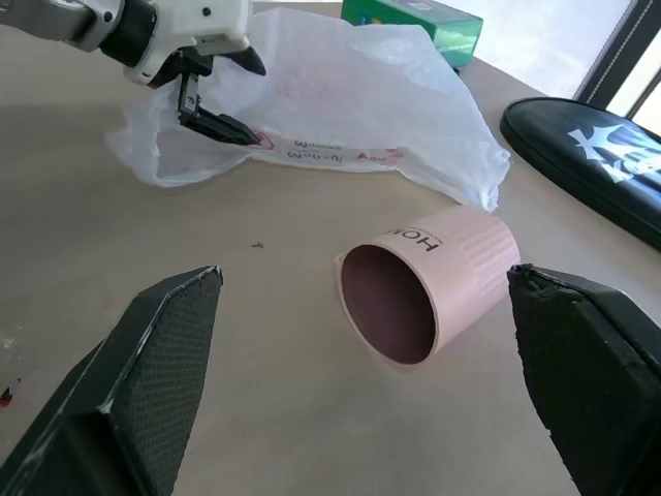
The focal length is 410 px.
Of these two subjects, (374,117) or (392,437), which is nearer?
(392,437)

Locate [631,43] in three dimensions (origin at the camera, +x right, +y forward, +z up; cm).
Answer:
(56.2, 74.9, 38.9)

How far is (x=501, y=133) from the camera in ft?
1.738

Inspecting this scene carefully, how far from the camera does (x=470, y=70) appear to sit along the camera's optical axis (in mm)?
707

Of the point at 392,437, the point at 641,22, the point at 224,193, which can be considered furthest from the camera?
the point at 641,22

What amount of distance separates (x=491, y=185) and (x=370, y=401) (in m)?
0.274

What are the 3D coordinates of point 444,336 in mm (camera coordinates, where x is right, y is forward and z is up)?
(66, 230, -47)

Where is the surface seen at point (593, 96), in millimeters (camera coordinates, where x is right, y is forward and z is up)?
(526, 802, 311)

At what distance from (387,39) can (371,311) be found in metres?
0.334

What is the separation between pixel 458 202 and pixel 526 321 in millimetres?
322

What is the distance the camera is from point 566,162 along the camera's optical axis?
18.10 inches

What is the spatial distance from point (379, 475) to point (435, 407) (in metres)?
0.053

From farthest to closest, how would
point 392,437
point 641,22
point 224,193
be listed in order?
point 641,22, point 224,193, point 392,437

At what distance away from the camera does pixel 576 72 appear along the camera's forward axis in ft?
2.690

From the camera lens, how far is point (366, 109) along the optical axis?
445 millimetres

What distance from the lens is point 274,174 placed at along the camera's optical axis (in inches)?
15.22

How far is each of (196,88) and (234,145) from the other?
80 millimetres

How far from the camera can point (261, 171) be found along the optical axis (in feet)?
1.271

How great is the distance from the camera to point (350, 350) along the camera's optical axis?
10.19 inches

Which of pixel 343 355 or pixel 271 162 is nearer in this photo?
pixel 343 355

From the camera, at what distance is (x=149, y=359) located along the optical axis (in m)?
0.065

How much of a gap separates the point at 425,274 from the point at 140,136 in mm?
267
